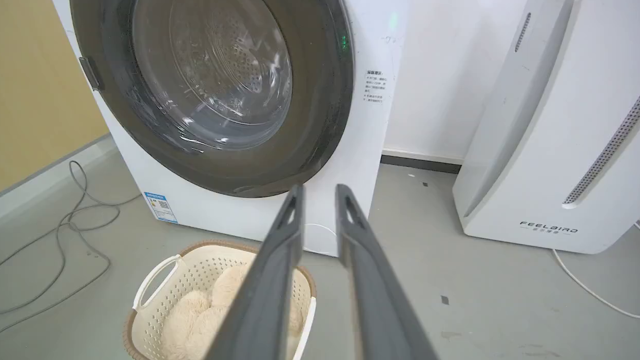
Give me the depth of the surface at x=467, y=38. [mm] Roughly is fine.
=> 740 mm
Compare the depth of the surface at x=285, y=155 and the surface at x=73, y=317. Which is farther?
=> the surface at x=73, y=317
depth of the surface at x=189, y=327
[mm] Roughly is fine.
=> 439 mm
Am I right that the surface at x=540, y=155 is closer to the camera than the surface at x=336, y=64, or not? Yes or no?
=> no
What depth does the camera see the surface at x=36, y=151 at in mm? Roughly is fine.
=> 837 mm
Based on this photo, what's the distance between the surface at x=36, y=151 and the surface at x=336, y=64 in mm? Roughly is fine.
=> 1157 mm
